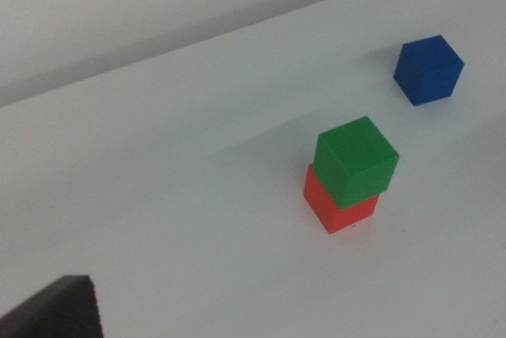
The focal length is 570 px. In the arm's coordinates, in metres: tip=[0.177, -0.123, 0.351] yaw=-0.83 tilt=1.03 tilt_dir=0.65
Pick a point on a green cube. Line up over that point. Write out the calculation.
Green cube: pixel (354, 155)
Going straight down, the gripper lands: below the picture
Gap right in the picture ≈ 0.074 m
Gap up in the picture ≈ 0.233 m
Picture right, in the arm's axes = (cos(yaw), sin(yaw)) = (cos(-0.83), sin(-0.83)) = (0.675, -0.738)
Picture up, in the arm's axes = (-sin(yaw), cos(yaw)) = (0.738, 0.675)
Move = gap right * picture right + gap up * picture up = 0.074 * (0.675, -0.738) + 0.233 * (0.738, 0.675) = (0.222, 0.103) m
Target = tip + move = (0.177, -0.123) + (0.222, 0.103) = (0.399, -0.020) m
Distance to move = sqrt(0.222^2 + 0.103^2) = 0.245 m
Lined up before the move (within 0.02 m)? 0.245 >= 0.02, so no
